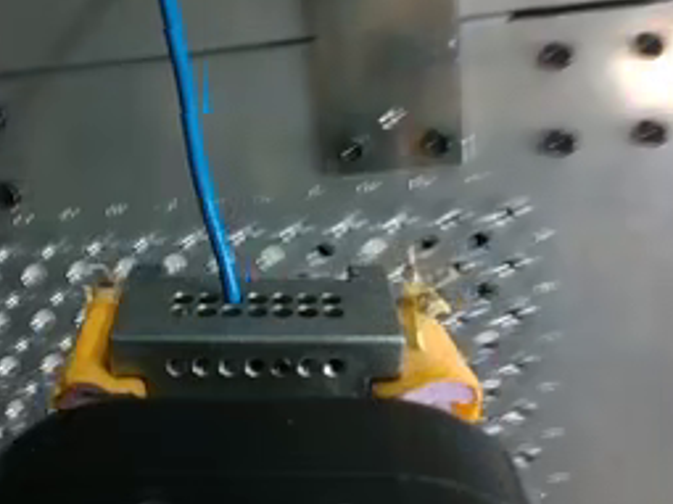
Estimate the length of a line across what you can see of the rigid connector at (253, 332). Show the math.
True size ≈ 4.3 cm
Opposite edges: (112, 332), (402, 332)
Size in the image = 402 - 112 = 290 px
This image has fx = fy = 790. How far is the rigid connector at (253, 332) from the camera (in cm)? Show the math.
Distance from the camera = focal length * true size / size in the image = 790 * 4.3 / 290 = 11.7 cm
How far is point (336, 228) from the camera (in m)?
0.31
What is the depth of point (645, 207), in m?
0.29
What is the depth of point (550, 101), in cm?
28.4
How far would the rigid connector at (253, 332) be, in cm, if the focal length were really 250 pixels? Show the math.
Distance from the camera = focal length * true size / size in the image = 250 * 4.3 / 290 = 3.7 cm
